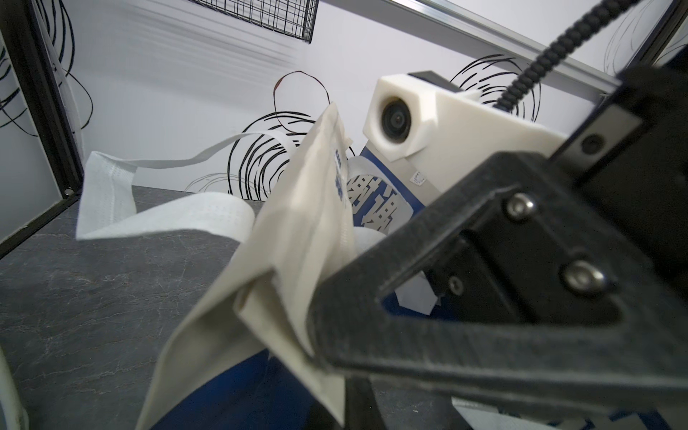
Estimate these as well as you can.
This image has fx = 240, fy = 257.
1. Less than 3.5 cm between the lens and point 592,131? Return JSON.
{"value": false}
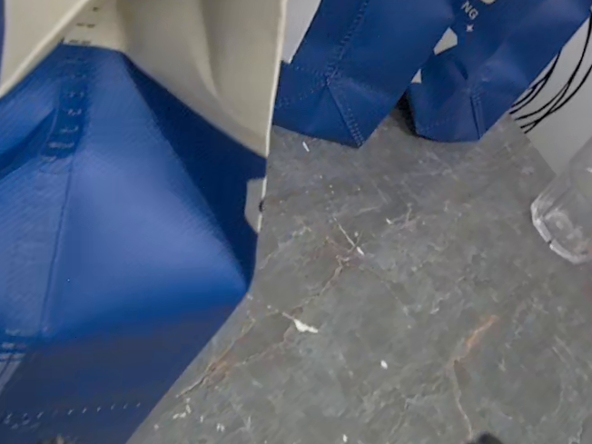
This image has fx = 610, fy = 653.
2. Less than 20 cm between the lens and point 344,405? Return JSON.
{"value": false}
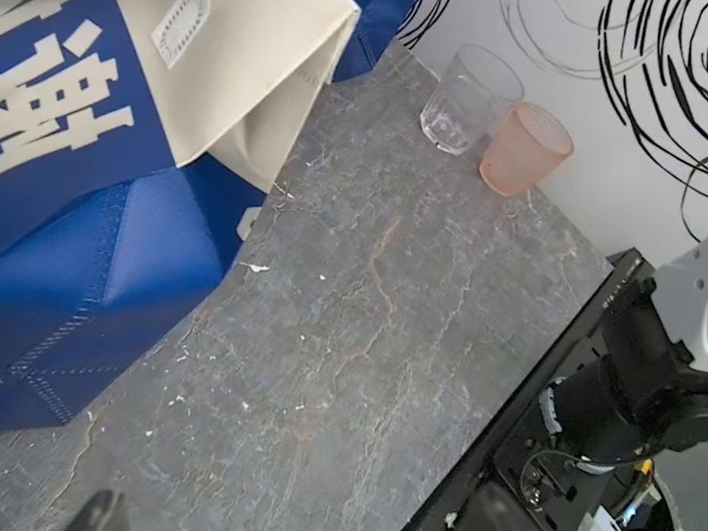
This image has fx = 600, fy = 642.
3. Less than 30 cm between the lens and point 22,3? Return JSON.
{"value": true}
